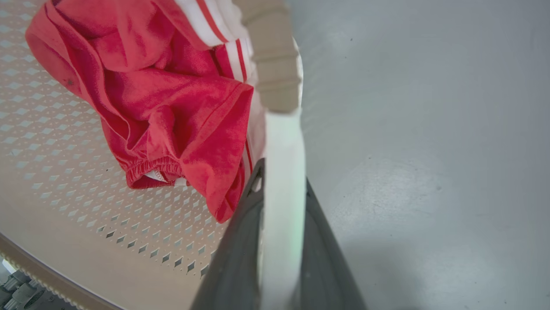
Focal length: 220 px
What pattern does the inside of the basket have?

It has rows of small diamond-shaped holes.

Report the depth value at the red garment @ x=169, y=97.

That's 0.17 meters.

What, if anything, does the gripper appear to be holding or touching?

Apparently the basket's rim.

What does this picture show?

A close view from a gripper camera shows red clothing with white parts in a light-coloured basket with a perforated surface, beside a plain grey surface.

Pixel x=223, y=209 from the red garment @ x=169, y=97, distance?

About 0.10 meters apart.

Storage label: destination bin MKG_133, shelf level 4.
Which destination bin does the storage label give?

The label gives destination bin MKG_133.

